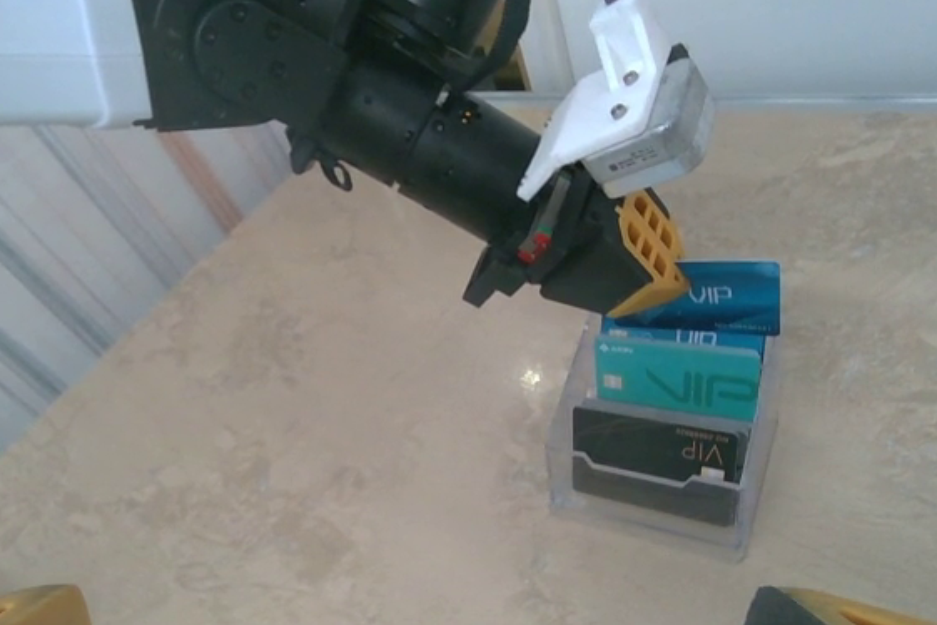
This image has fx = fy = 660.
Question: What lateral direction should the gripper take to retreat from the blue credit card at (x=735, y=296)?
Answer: left

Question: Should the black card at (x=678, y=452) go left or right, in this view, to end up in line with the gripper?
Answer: left

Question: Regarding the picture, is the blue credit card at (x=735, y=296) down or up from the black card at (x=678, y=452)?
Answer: up

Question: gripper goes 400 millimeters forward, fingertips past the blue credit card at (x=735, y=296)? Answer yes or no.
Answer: yes

